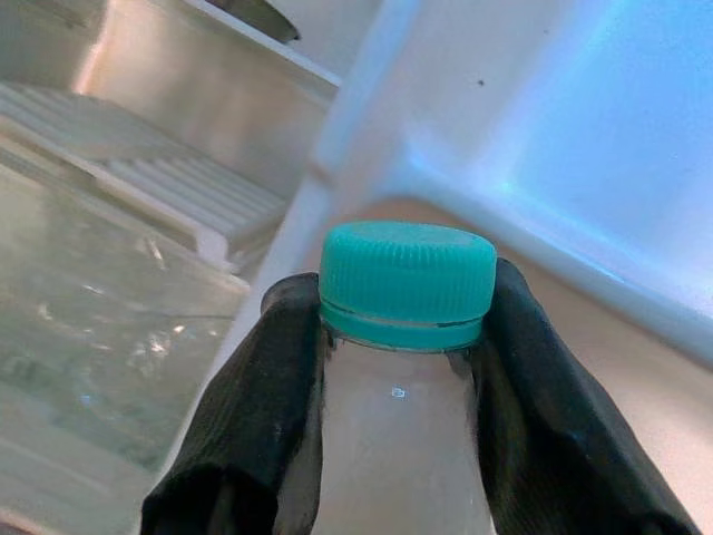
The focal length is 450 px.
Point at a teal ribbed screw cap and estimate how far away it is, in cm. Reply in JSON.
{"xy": [406, 285], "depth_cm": 6.8}
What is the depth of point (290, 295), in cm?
8.2
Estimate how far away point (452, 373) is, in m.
0.078
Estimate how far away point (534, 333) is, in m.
0.067
